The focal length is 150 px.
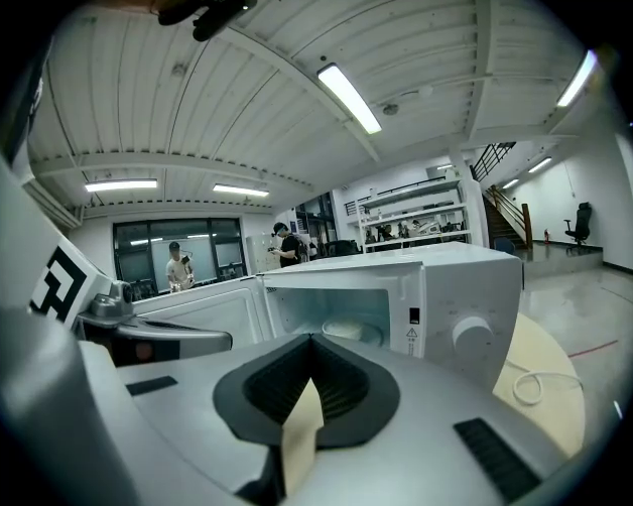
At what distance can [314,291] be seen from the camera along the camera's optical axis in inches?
20.54

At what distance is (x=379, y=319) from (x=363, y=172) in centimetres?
353.0

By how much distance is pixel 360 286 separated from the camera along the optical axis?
204 millimetres

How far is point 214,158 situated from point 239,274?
3231mm

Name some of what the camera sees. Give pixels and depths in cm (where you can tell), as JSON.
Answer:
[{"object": "white cable", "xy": [533, 385]}, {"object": "bowl", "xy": [343, 330], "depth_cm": 33.0}]

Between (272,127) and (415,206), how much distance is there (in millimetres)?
2851

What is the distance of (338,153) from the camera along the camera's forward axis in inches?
106.83

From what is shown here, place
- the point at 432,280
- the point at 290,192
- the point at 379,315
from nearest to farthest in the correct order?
the point at 432,280
the point at 379,315
the point at 290,192

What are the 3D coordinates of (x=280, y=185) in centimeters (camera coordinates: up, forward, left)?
(159.9, 341.6, 84.1)

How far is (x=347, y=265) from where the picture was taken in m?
0.22

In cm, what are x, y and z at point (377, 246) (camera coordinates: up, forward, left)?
(13.5, 291.9, -121.0)

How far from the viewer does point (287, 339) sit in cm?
9.4

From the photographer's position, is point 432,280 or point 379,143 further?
point 379,143

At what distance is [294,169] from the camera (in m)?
3.10

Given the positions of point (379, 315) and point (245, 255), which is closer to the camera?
point (379, 315)

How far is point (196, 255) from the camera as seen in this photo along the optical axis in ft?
11.23

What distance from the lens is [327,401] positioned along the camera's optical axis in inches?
2.85

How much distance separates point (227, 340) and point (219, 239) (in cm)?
473.1
